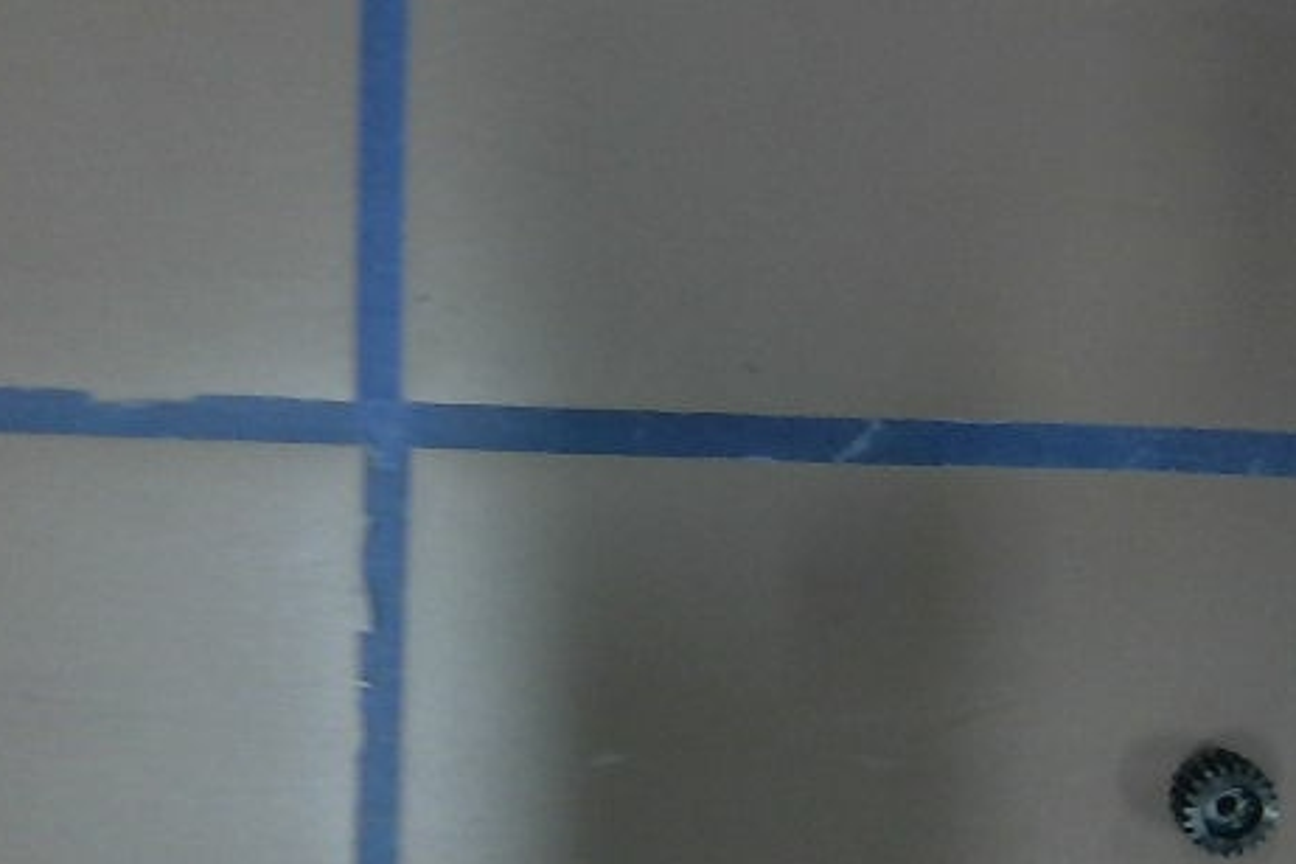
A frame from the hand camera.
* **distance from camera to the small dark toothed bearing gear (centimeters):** 30
